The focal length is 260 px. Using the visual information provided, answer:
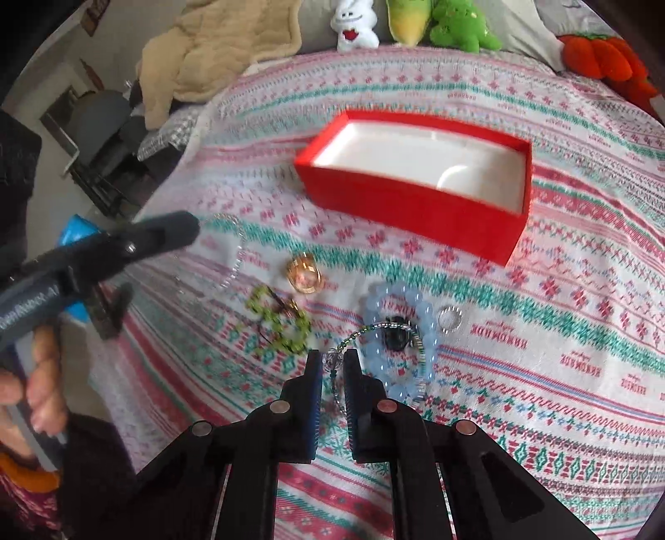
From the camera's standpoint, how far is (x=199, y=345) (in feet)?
0.65

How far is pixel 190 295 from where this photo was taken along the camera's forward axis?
233 mm

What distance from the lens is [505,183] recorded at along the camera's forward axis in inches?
5.62

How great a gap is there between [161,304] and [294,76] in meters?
0.48

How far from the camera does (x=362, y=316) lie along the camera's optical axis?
17.6 centimetres

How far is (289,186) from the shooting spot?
0.25 meters

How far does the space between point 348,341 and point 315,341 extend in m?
0.02

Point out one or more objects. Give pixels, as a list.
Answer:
- chair (104, 137)
- thin beaded strand (354, 334)
- thin clear bead chain (242, 236)
- small silver ring (450, 318)
- gold ring (305, 273)
- green bead bracelet (280, 320)

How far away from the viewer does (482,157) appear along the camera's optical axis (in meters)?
0.16

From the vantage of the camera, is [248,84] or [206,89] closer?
[248,84]

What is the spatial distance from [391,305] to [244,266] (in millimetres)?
138

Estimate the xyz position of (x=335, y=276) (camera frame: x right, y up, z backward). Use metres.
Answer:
(0.001, 0.012, -0.198)

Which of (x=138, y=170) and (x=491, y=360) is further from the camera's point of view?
(x=138, y=170)

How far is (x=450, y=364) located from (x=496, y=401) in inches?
1.59

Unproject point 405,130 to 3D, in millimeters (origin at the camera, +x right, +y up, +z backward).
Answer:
(65, 145, -191)

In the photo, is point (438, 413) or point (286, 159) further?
point (286, 159)

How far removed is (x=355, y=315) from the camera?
177 millimetres

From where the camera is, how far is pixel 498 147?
0.15 meters
